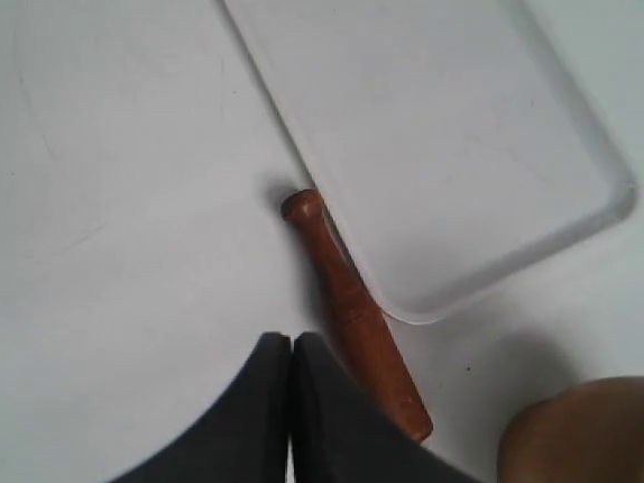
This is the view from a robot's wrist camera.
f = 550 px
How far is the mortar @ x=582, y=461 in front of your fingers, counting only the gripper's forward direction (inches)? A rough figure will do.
3 inches
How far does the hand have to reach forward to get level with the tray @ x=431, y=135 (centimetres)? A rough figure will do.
26 centimetres
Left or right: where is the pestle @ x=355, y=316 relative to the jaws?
right
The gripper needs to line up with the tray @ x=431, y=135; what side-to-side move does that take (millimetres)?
97 millimetres to the right
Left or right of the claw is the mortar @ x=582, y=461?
right
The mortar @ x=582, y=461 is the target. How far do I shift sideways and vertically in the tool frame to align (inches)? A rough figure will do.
5 inches to the right, 4 inches down
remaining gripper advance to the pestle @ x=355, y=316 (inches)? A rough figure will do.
6 inches
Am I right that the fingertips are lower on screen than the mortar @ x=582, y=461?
no
